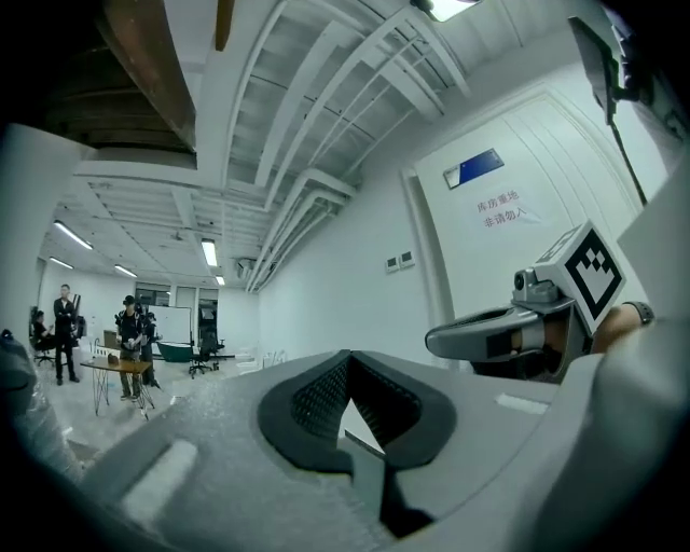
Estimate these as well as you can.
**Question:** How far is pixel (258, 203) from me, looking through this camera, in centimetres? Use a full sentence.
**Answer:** Looking through the camera, pixel (258, 203) is about 142 cm away.

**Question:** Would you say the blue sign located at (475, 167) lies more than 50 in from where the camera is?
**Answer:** no

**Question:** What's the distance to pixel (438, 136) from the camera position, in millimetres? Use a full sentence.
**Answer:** Pixel (438, 136) is at a depth of 735 mm.

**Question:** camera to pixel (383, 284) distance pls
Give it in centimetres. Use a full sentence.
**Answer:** Looking through the camera, pixel (383, 284) is about 103 cm away.

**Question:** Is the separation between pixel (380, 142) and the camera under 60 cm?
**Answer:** no

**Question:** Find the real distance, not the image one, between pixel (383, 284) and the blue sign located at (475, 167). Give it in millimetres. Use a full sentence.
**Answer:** Going straight from pixel (383, 284) to the blue sign located at (475, 167) covers 817 mm.

